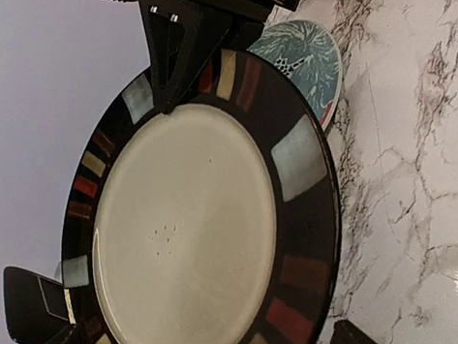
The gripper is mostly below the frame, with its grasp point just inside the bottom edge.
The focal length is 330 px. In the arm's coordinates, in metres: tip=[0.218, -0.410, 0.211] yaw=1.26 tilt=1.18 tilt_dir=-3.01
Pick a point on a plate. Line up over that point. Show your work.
Plate: pixel (202, 225)
Going straight down, the gripper lands at: (272, 342)
Offset right in the picture ≈ -0.041 m
Offset up in the picture ≈ 0.062 m
Picture right, in the arm's axes = (cos(yaw), sin(yaw)) = (cos(1.26), sin(1.26)) = (0.306, 0.952)
Picture up, in the arm's axes = (-sin(yaw), cos(yaw)) = (-0.952, 0.306)
Move = offset right × picture right + offset up × picture up = -0.041 × (0.306, 0.952) + 0.062 × (-0.952, 0.306) = (-0.072, -0.020) m
New position = tip + move = (0.218, -0.410) + (-0.072, -0.020) = (0.146, -0.430) m
Distance to move = √((-0.072)² + (-0.020)²) = 0.075 m
Already lined up (within 0.02 m)? 0.075 ≥ 0.02, so no
